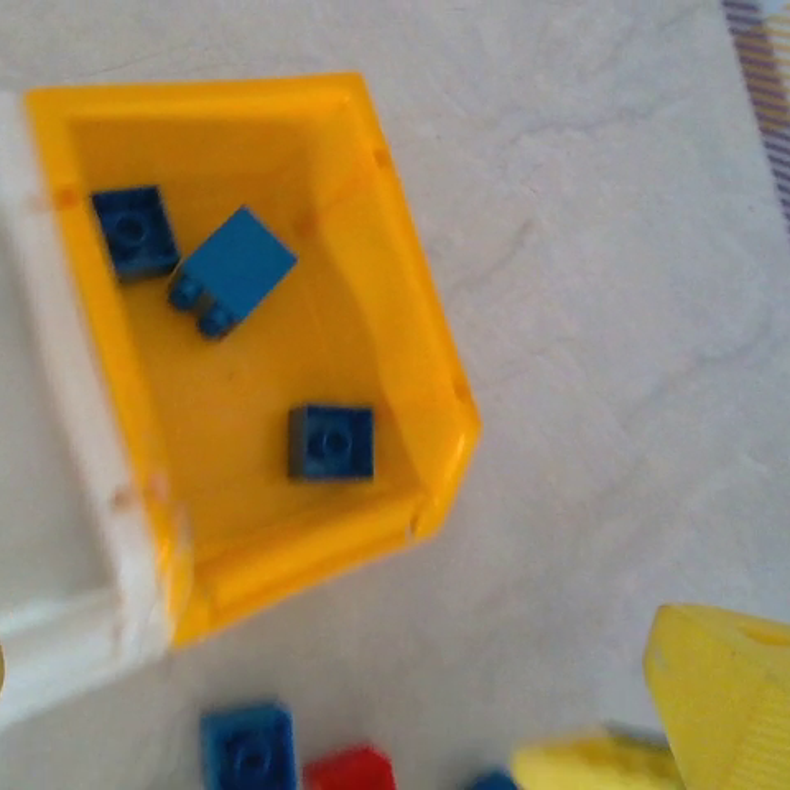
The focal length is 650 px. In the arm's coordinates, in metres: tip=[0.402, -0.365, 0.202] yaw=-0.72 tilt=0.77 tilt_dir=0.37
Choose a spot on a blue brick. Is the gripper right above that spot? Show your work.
Blue brick: at (331, 436)
Going straight down, the gripper lands at: (165, 588)
Gap right in the picture ≈ 0.076 m
Gap up in the picture ≈ 0.056 m
Picture right, in the arm's axes = (cos(yaw), sin(yaw)) = (cos(-0.72), sin(-0.72)) = (0.752, -0.659)
Picture up, in the arm's axes = (-sin(yaw), cos(yaw)) = (0.659, 0.752)
Move = gap right × picture right + gap up × picture up = 0.076 × (0.752, -0.659) + 0.056 × (0.659, 0.752) = (0.094, -0.008) m
Target = tip + move = (0.402, -0.365) + (0.094, -0.008) = (0.496, -0.373) m
Distance to move = √(0.094² + (-0.008)²) = 0.094 m
Lined up (within 0.02 m)? 0.094 ≥ 0.02, so no
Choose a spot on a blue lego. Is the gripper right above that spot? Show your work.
Blue lego: at (229, 275)
Going straight down, the gripper lands at: (165, 588)
Gap right in the picture ≈ 0.026 m
Gap up in the picture ≈ 0.115 m
Picture right, in the arm's axes = (cos(yaw), sin(yaw)) = (cos(-0.72), sin(-0.72)) = (0.752, -0.659)
Picture up, in the arm's axes = (-sin(yaw), cos(yaw)) = (0.659, 0.752)
Move = gap right × picture right + gap up × picture up = 0.026 × (0.752, -0.659) + 0.115 × (0.659, 0.752) = (0.095, 0.069) m
Target = tip + move = (0.402, -0.365) + (0.095, 0.069) = (0.497, -0.296) m
Distance to move = √(0.095² + 0.069²) = 0.117 m
Lined up (within 0.02 m)? 0.117 ≥ 0.02, so no
